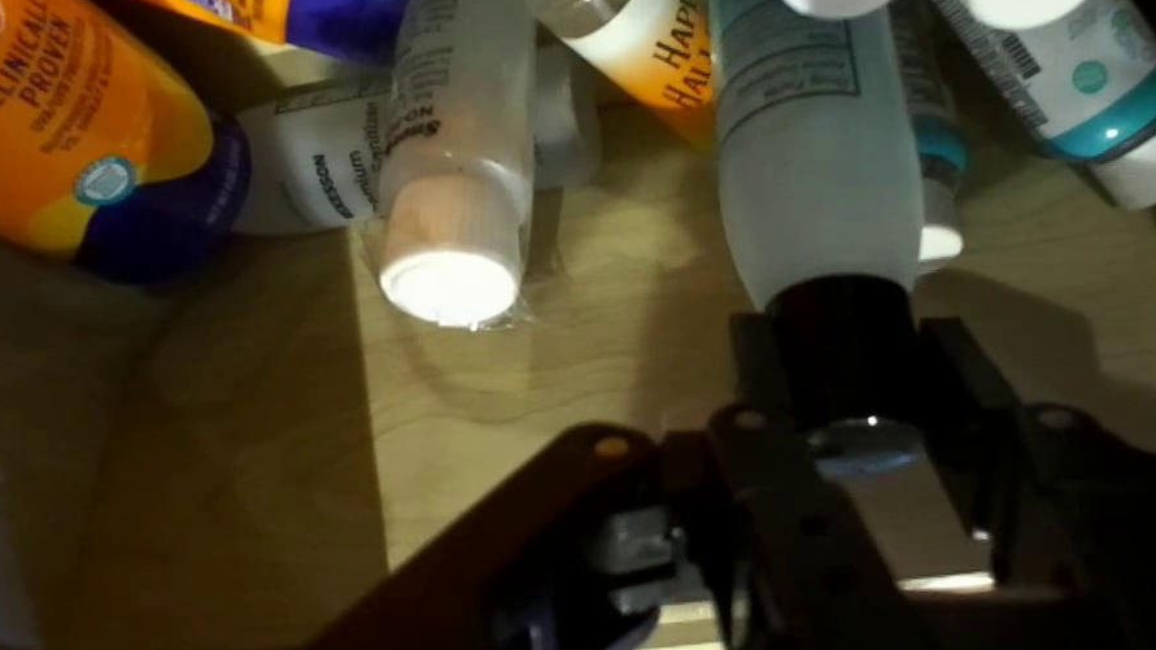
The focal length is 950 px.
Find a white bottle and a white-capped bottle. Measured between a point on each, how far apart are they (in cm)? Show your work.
White bottle: at (819, 169), depth ≈ 16.6 cm
White-capped bottle: at (456, 162), depth ≈ 20.2 cm
Gap across the image ≈ 7.2 cm
Depth gap = 20.2 - 16.6 = 3.6 cm
Straight-line distance = sqrt(gap across the image^2 + depth gap^2) = sqrt(7.2^2 + 3.6^2) = 8.0 cm
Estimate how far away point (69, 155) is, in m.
0.205
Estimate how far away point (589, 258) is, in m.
0.270
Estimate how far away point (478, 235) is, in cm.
19.6
